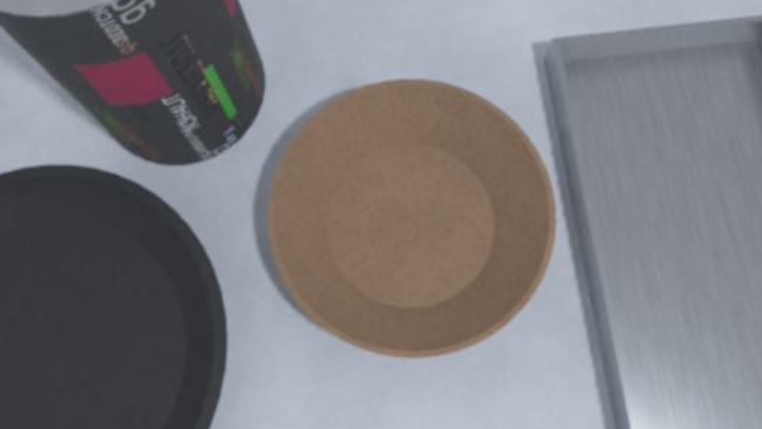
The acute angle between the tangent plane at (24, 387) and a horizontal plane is 0°.
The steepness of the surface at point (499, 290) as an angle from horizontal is 48°.
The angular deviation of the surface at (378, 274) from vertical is 90°.
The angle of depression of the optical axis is 75°.
